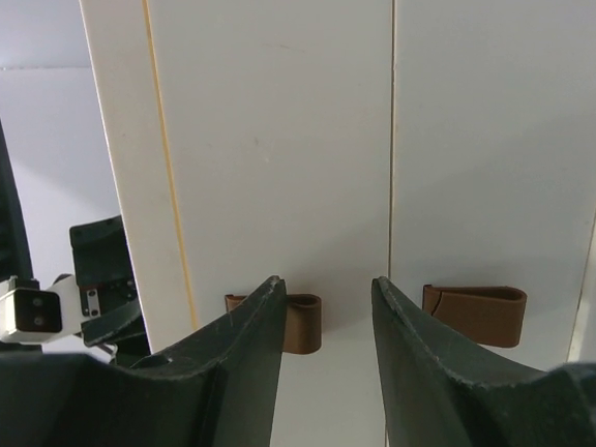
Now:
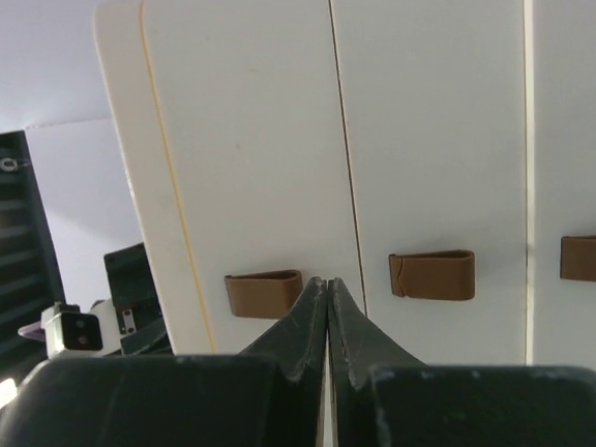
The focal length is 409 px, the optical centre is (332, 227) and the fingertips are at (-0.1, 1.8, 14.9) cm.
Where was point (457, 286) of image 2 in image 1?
[502, 331]
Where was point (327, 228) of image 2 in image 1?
[355, 248]
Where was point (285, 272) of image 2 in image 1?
[301, 296]
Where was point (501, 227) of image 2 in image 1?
[558, 264]
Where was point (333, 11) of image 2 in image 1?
out of view
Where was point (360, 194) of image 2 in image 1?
[400, 211]
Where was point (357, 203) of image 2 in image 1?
[395, 222]
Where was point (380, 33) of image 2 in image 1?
[454, 14]
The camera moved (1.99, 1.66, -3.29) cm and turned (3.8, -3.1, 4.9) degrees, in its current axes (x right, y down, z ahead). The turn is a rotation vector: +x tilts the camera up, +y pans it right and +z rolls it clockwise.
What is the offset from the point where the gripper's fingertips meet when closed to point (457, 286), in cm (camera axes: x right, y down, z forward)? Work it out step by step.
Same point in image 1: (502, 331)
Lens distortion: small
With the camera's turn undone = (502, 331) rotated by (-3.8, 3.1, -4.9) degrees = (542, 347)
Disparity in x = 542 - 457 = 85 px
Pixels from centre = 542 - 332 = 210 px
Depth = (focal length * move right - pixels from centre * move ahead) / disparity = (409 * 1.99 - 210 * (-3.29)) / 85 = (813.91 - (-690.9)) / 85 = 1504.81 / 85 = 17.7 cm
Right of the camera = (x - centre x) * depth / focal length = (457 - 332) * 17.7 / 409 = 5.4 cm
Down from the camera = (y - centre y) * depth / focal length = (286 - 227) * 17.7 / 409 = 2.6 cm
Offset = (right, down, depth) - fingertips = (5.4, 2.6, 17.7) - (-0.1, 1.8, 14.9) = (5.5, 0.8, 2.8) cm
If I closed now, would that point be between the fingertips? no
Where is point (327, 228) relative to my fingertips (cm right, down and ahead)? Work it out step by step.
Same point in image 1: (355, 248)
Lens distortion: small
With the camera's turn undone = (355, 248) rotated by (-3.8, 3.1, -4.9) degrees = (380, 272)
Disparity in x = 380 - 327 = 53 px
Pixels from centre = 380 - 332 = 48 px
Depth = (focal length * move right - pixels from centre * move ahead) / disparity = (409 * 1.99 - 48 * (-3.29)) / 53 = (813.91 - (-157.92)) / 53 = 971.83 / 53 = 18.3 cm
Right of the camera = (x - centre x) * depth / focal length = (327 - 332) * 18.3 / 409 = -0.2 cm
Down from the camera = (y - centre y) * depth / focal length = (228 - 227) * 18.3 / 409 = 0.0 cm
Offset = (right, down, depth) - fingertips = (-0.2, 0.0, 18.3) - (-0.1, 1.8, 14.9) = (-0.1, -1.8, 3.4) cm
If I closed now, would that point be between the fingertips? no
